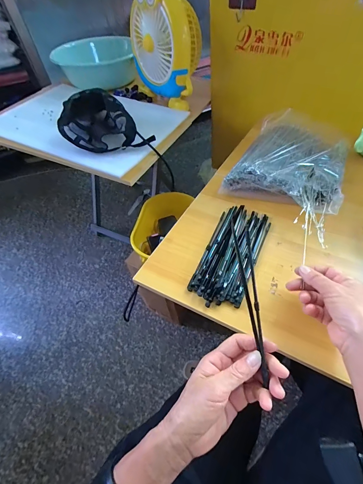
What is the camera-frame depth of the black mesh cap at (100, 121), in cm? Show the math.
Opposite edges: (61, 135), (154, 135)
Physical size parallel to the image plane: about 23.3 cm
Size in the image = 154 - 61 = 93 px
Focal length: about 260 px
Distance = focal length * physical size / size in the image = 260 * 23.3 / 93 = 65.1 cm
